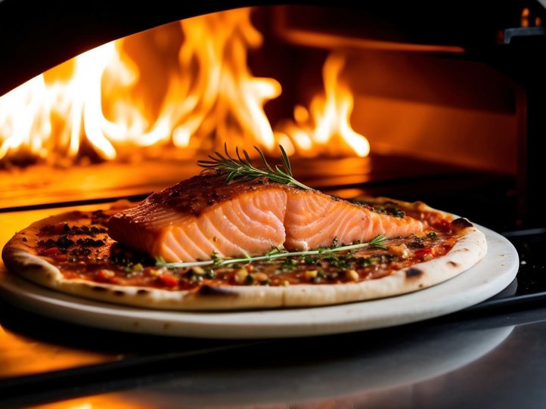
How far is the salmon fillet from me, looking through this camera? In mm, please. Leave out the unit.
848
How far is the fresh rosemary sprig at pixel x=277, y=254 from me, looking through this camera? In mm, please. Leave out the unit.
844
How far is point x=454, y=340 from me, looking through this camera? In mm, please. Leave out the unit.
784
